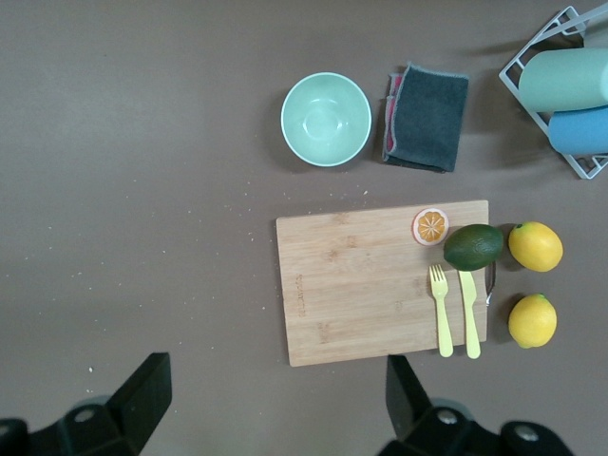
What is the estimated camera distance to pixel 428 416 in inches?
4.18

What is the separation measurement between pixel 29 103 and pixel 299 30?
1.252 ft

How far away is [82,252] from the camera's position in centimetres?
53.5

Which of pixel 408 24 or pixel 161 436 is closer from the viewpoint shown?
pixel 408 24

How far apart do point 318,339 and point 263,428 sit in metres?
0.188

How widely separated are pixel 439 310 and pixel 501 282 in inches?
4.74

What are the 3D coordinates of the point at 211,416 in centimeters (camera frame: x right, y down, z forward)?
(-15.6, 30.7, 59.9)

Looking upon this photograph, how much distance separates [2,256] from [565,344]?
3.004ft

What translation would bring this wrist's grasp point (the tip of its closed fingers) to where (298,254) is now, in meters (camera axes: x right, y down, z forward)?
(-0.001, -0.023, 0.387)

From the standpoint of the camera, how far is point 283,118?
482 millimetres

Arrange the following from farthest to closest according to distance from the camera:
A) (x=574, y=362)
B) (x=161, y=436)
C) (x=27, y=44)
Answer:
(x=574, y=362), (x=161, y=436), (x=27, y=44)

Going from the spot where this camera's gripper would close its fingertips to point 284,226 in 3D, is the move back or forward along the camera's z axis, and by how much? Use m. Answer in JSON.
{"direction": "forward", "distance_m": 0.378}

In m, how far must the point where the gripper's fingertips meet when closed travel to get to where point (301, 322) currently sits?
0.414

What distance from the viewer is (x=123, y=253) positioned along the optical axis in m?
0.541

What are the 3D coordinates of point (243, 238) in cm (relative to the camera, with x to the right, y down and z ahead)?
(-9.4, 1.4, 55.4)

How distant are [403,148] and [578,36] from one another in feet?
1.036

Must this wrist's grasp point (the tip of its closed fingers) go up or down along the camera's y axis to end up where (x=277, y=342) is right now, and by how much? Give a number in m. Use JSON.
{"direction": "down", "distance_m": 0.121}

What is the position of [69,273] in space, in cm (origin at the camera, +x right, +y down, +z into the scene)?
(-34.9, 6.4, 53.8)

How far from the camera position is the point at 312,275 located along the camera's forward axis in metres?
0.558

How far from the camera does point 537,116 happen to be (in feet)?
1.824

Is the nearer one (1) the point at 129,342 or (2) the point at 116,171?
(2) the point at 116,171

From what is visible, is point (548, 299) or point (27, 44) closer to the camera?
point (27, 44)

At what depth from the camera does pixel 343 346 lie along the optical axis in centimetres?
58.2

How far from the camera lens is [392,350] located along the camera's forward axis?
23.32 inches

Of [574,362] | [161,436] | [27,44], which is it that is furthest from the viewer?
[574,362]

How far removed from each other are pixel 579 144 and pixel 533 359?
37.3 cm

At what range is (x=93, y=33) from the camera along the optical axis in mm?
488
